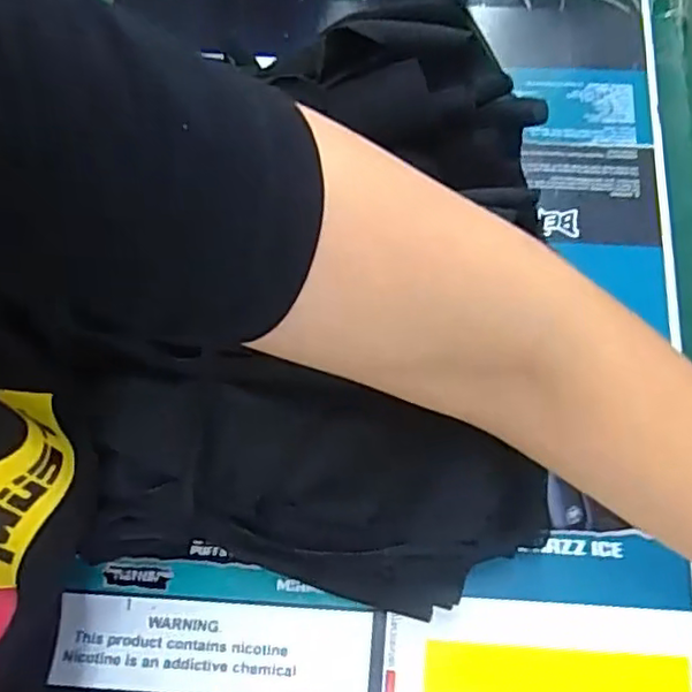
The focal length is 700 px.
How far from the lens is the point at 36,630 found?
354mm

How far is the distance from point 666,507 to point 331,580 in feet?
0.482

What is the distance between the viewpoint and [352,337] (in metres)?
0.223

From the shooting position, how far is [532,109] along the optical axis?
0.386m

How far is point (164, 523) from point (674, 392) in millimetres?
211

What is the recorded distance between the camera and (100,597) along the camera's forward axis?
35.9cm

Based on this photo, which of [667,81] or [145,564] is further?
[667,81]

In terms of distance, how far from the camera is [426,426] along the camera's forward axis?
0.984ft

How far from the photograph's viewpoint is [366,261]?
20.5 cm

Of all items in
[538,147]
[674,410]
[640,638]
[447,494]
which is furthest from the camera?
[538,147]

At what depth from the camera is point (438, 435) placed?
0.980ft

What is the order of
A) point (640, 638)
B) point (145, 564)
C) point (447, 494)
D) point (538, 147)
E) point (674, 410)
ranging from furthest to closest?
point (538, 147) > point (145, 564) > point (640, 638) > point (447, 494) > point (674, 410)

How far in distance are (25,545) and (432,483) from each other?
0.152 metres

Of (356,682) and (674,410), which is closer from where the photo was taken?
(674,410)

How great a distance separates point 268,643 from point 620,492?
18.6 cm

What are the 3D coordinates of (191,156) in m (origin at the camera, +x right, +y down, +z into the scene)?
(-0.038, -0.047, 0.178)

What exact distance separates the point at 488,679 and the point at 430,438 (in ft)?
0.423

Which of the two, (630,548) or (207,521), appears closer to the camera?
(207,521)

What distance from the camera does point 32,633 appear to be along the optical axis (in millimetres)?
353

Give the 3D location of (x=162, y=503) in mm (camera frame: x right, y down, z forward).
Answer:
(-75, 66, 299)

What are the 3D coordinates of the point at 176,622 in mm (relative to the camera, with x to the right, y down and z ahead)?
(-81, 136, 352)

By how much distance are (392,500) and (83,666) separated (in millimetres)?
177

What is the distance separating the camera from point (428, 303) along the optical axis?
0.215m
